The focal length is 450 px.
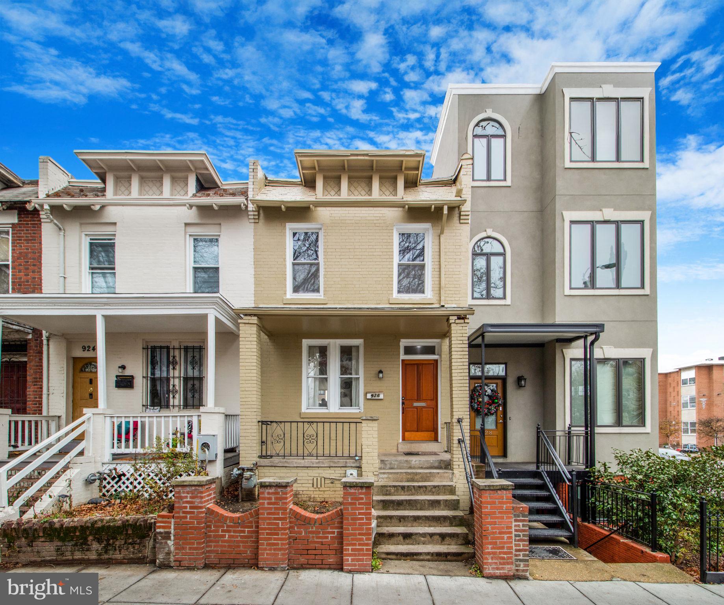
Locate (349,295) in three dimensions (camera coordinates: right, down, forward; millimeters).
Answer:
(-277, -168, 10344)

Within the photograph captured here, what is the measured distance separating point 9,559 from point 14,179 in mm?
9343

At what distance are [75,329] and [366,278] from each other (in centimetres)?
687

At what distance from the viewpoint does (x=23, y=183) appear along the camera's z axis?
38.7ft

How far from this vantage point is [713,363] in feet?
134

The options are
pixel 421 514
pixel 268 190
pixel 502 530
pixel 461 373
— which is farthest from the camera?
pixel 268 190

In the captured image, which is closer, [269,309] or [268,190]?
[269,309]

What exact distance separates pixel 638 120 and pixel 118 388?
14.3 metres

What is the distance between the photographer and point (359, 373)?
10586 millimetres

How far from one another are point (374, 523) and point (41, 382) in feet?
27.9

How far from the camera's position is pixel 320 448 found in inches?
400

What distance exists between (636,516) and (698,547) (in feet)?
3.72

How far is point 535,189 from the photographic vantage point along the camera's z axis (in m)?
11.8

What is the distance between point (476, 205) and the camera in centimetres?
1167

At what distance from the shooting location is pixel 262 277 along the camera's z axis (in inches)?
412

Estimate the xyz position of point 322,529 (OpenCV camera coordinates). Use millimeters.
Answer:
(-560, 3246, 6410)

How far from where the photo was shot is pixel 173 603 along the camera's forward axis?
214 inches

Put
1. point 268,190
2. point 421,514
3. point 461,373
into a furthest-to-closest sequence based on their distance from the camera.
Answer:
1. point 268,190
2. point 461,373
3. point 421,514

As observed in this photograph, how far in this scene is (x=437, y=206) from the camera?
10.1 m

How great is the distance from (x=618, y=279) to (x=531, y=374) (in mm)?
3143

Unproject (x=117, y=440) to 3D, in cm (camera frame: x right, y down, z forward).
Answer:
(-506, 287, 928)

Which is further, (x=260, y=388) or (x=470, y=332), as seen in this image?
(x=470, y=332)
